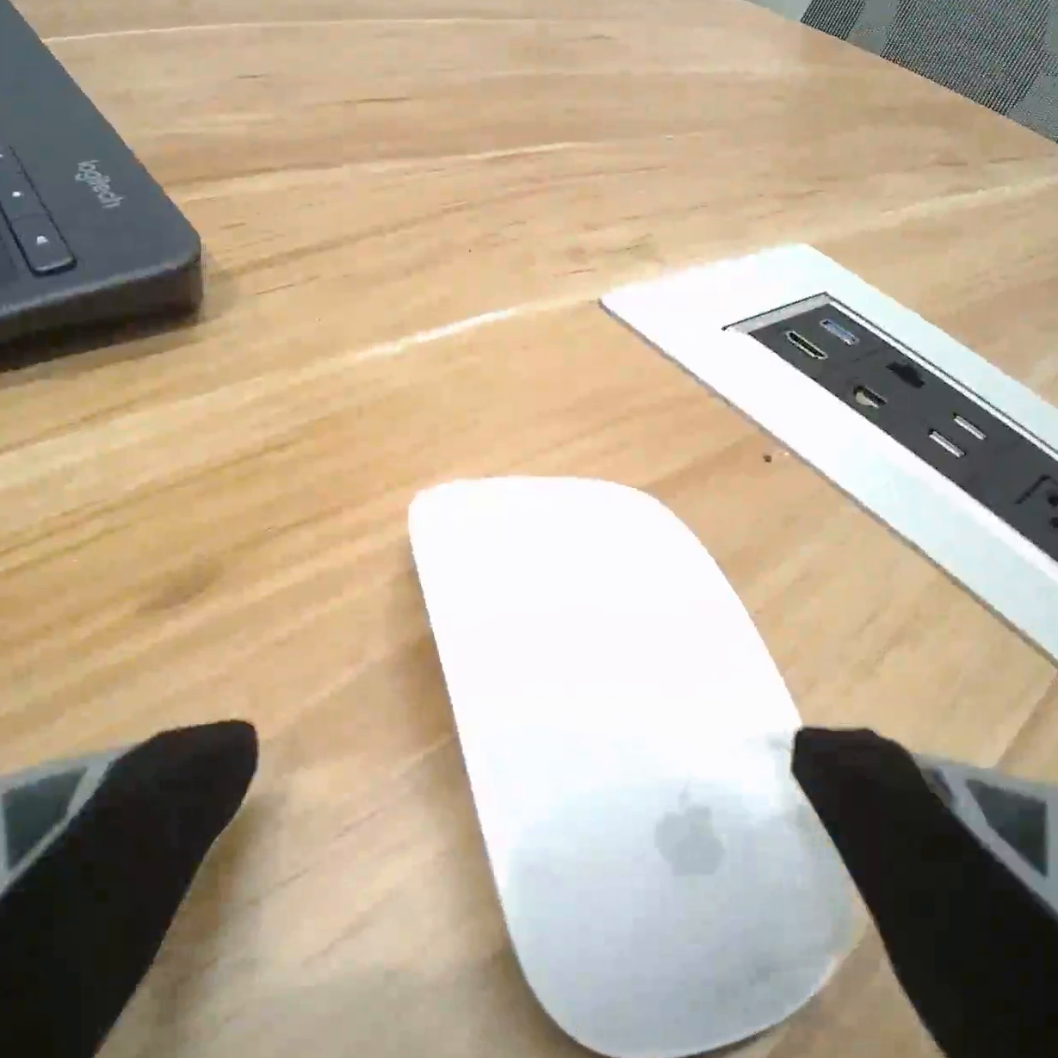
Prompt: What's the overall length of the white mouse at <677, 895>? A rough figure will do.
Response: Approx. 11 cm

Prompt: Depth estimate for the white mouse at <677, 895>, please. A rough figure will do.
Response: Approx. 12 cm

